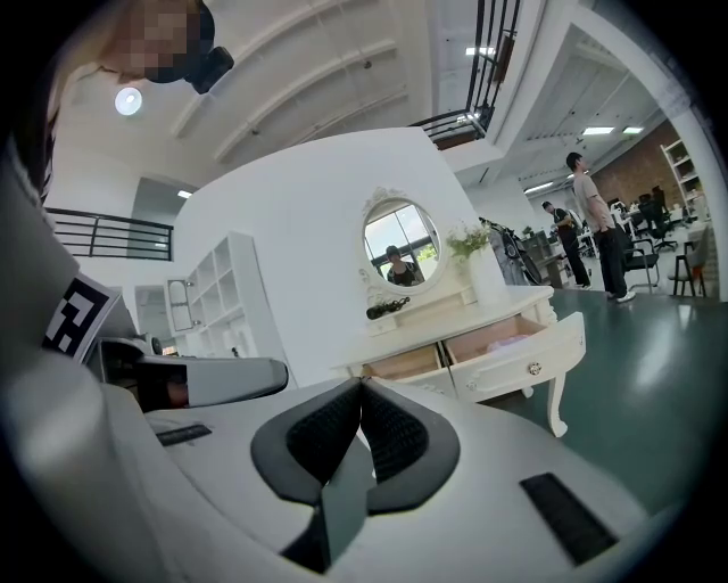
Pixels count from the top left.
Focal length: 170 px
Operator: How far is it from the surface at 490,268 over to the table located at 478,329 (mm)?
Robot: 270
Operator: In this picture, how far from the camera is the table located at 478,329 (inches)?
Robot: 22.7
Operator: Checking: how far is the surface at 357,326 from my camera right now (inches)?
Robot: 42.9
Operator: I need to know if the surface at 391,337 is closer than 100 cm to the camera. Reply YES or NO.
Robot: YES
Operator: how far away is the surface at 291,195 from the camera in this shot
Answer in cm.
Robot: 124.1
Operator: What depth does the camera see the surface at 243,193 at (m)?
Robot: 1.434
